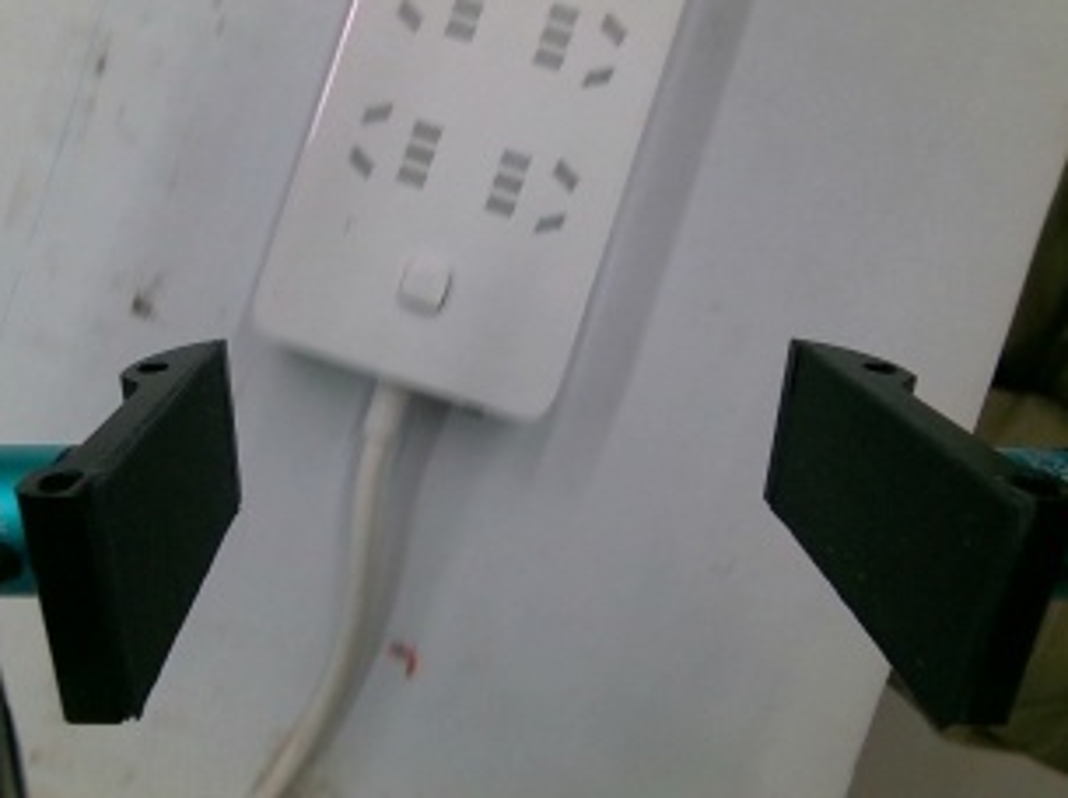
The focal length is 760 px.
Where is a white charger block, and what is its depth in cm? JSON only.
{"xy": [449, 208], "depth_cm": 20.5}
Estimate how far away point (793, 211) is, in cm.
23.4
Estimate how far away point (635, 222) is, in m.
0.23
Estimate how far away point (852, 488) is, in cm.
9.2
